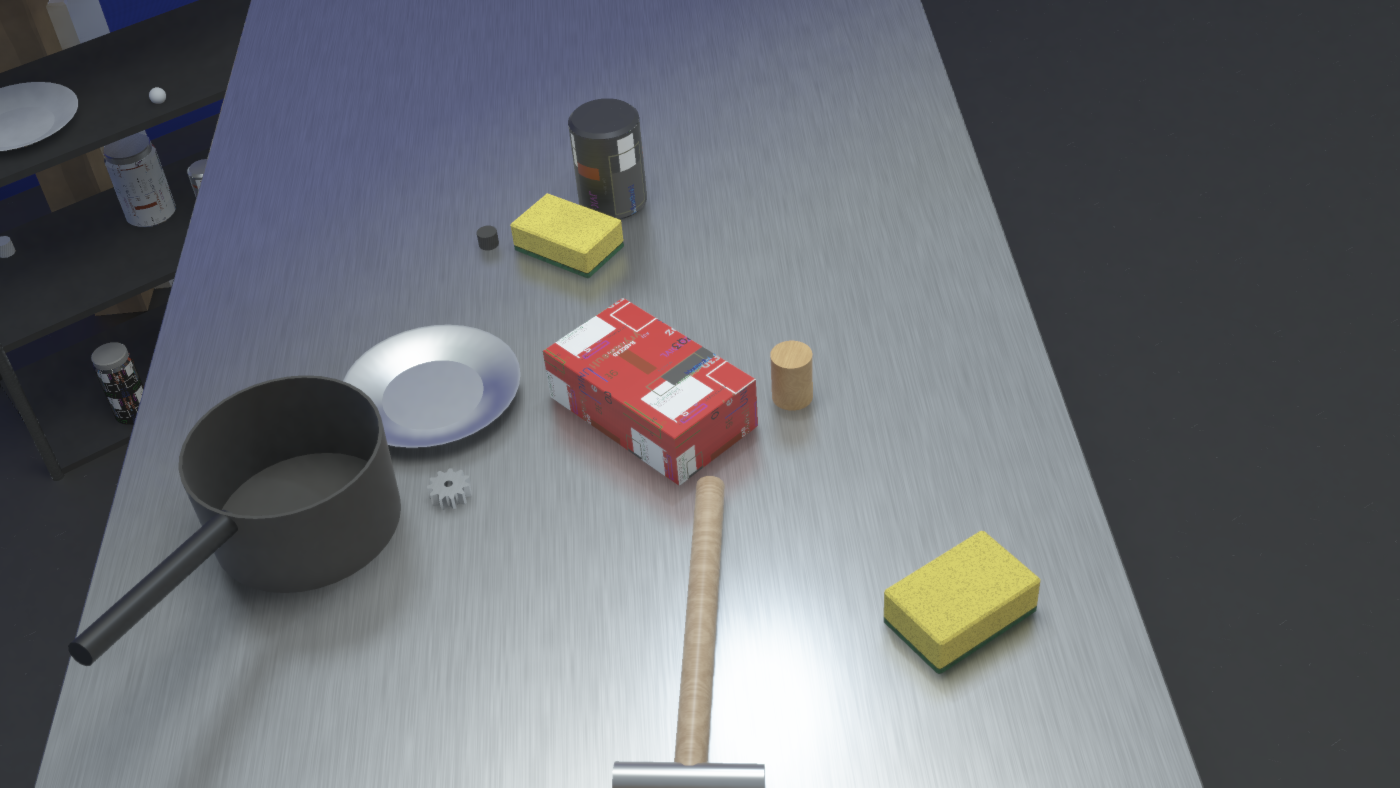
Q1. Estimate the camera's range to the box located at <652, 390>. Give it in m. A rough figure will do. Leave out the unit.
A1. 1.4

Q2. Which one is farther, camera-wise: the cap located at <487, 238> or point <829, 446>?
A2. cap located at <487, 238>

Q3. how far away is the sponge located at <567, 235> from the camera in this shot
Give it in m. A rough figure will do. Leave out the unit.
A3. 1.6

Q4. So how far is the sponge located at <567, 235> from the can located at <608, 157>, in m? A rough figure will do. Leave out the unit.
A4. 0.1

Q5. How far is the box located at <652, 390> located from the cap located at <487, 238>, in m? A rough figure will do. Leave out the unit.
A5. 0.3

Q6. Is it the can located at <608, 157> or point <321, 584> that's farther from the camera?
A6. can located at <608, 157>

